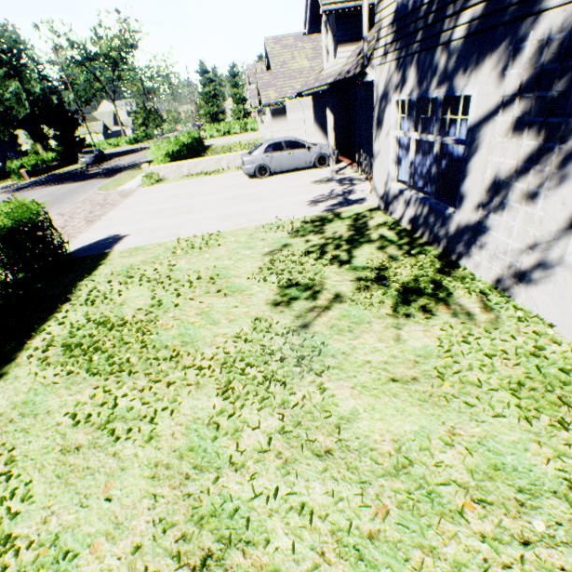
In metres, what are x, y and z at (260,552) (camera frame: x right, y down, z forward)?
(-0.20, 2.14, 2.42)

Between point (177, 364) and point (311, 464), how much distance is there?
7.93 feet

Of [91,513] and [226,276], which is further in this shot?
[226,276]

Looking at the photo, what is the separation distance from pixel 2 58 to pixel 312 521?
184 feet

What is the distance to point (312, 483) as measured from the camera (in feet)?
9.18

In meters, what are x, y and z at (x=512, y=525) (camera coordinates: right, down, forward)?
(1.77, 1.86, 2.36)

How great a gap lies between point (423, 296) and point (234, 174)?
14645 mm

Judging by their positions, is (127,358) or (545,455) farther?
(127,358)

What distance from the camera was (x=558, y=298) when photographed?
151 inches

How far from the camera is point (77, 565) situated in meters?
2.50

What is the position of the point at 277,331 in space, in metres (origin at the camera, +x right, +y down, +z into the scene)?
(-0.13, 0.70, 4.63)

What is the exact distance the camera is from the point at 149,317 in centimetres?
553

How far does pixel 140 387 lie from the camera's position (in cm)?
409

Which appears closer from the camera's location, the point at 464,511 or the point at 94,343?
the point at 464,511

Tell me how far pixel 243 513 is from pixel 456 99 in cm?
687

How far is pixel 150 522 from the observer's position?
2.70m

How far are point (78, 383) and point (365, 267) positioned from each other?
207 inches

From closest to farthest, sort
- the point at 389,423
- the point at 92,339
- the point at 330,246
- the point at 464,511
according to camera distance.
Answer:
the point at 464,511 < the point at 389,423 < the point at 92,339 < the point at 330,246

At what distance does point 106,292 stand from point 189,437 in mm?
4539

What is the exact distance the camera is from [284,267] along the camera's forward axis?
6506mm

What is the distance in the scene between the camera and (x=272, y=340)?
4531mm

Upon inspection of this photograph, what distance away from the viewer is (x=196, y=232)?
30.1ft

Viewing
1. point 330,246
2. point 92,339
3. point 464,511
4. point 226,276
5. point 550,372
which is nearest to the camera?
point 464,511
